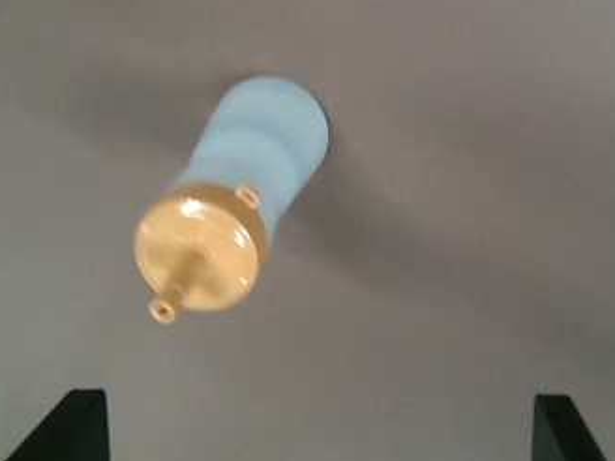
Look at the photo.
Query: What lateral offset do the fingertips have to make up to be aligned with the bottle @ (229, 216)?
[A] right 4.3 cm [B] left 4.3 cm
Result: [B] left 4.3 cm
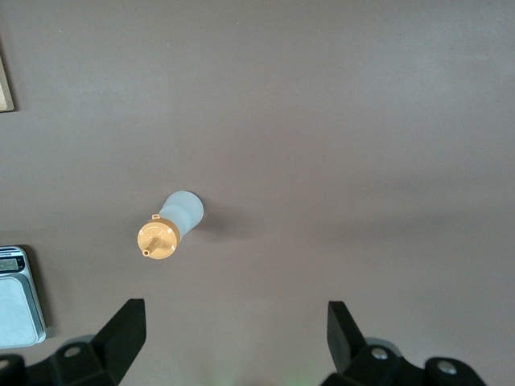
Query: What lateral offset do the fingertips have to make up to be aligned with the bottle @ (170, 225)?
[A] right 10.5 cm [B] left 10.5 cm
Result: [B] left 10.5 cm
